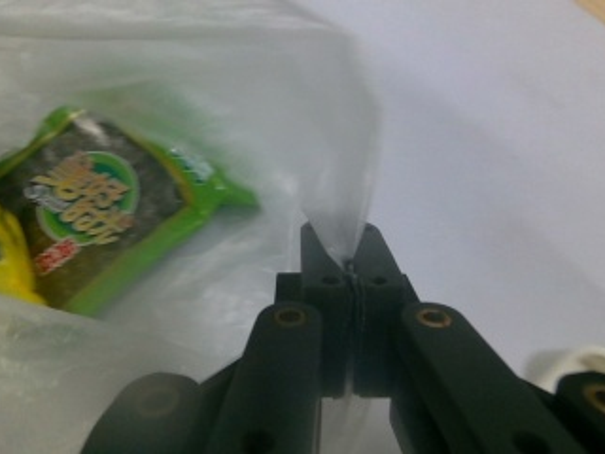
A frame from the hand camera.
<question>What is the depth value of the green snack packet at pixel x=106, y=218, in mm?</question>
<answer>198 mm</answer>
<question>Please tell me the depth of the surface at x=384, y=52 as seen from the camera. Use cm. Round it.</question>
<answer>24 cm</answer>
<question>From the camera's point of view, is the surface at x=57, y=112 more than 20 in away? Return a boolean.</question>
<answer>false</answer>
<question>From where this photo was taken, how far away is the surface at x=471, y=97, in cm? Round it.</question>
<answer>23 cm</answer>
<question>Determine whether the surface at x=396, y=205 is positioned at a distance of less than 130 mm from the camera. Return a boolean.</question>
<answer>false</answer>
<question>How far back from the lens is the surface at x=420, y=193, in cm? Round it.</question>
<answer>21 cm</answer>
